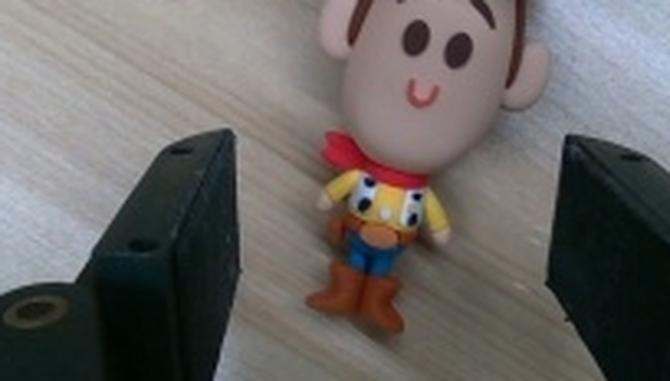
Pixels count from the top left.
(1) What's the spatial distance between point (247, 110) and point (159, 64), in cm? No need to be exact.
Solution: ~2 centimetres
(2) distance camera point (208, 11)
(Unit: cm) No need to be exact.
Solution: ~12 centimetres
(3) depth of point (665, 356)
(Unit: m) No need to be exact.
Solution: ~0.08 metres
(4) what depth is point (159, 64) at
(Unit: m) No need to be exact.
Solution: ~0.12 metres
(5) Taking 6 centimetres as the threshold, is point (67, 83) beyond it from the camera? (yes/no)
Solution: Yes
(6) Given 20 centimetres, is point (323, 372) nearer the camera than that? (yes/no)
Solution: Yes
